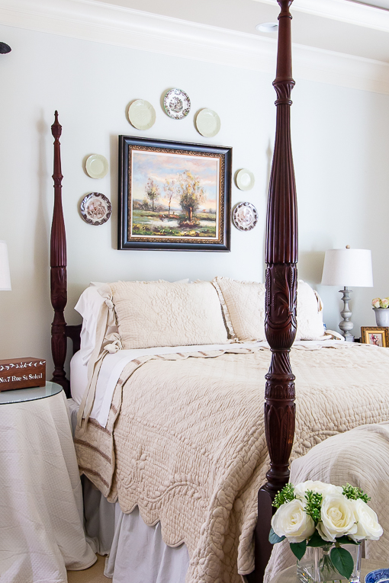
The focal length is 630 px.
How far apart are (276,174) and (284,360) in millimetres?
525

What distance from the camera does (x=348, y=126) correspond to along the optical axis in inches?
184

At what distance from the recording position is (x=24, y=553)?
260 centimetres

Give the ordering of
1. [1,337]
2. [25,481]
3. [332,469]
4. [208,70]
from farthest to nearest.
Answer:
[208,70] > [1,337] > [25,481] > [332,469]

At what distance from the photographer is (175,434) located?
7.37 feet

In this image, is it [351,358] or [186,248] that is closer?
[351,358]

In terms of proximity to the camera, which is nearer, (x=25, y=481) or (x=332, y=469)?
(x=332, y=469)

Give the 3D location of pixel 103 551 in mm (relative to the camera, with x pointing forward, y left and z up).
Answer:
(2886, 412, -1175)

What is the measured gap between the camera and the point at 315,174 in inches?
179

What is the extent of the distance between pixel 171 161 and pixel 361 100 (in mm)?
1726

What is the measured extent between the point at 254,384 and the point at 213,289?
1.44m

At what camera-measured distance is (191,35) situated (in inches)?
157

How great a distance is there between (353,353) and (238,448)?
1423mm

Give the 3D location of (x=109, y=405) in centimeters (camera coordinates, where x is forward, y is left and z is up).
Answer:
(281, 38, -50)

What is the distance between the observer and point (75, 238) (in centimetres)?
367

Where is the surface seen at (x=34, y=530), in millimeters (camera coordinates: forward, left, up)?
(2606, 652, -974)

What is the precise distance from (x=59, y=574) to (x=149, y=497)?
0.57 meters

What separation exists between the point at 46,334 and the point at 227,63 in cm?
212

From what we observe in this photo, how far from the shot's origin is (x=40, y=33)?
3.56m

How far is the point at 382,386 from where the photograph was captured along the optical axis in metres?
2.25

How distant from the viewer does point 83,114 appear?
145 inches

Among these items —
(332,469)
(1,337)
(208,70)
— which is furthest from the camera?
(208,70)

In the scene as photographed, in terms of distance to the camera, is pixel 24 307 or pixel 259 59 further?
pixel 259 59
